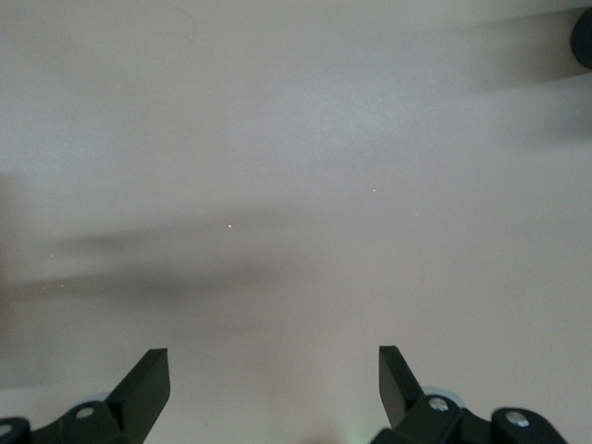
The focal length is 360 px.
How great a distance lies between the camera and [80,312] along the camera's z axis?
631mm

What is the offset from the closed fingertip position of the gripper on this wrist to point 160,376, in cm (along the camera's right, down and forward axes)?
(-4.4, 0.2, -2.2)

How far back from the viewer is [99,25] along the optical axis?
0.546 m

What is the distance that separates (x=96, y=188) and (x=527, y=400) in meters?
0.855

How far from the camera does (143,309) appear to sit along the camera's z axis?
62.9cm

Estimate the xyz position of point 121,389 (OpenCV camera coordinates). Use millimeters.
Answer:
(-57, 54, 115)

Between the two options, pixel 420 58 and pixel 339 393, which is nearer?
pixel 420 58

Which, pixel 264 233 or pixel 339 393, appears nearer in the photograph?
pixel 264 233

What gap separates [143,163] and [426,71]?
0.475 metres

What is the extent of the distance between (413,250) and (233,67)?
41.6cm

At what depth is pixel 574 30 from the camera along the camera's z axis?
536mm

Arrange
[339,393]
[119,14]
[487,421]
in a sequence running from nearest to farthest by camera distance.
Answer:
1. [487,421]
2. [119,14]
3. [339,393]

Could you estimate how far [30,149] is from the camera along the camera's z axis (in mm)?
580

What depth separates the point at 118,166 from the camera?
58.5 cm

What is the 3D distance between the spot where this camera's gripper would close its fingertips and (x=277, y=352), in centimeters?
50.9

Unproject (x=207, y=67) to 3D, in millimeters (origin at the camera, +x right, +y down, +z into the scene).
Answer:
(-142, -243, 557)

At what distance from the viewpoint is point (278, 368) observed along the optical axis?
647 millimetres

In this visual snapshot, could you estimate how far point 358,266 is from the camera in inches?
24.10

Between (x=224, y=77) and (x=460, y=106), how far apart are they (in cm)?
37.5

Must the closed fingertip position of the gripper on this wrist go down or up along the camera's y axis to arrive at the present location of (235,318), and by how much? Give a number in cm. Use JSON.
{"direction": "down", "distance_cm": 10.8}

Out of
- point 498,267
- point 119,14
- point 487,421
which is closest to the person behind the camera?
point 487,421

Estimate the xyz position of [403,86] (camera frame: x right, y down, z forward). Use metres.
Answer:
(0.165, -0.215, 0.559)

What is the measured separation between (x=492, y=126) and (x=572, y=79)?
137mm

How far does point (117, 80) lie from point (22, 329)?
0.473m

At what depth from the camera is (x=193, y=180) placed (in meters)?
0.588

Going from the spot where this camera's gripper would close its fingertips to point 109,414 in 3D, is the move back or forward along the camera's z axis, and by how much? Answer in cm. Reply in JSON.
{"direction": "back", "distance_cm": 6.0}

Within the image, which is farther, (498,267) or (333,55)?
(498,267)
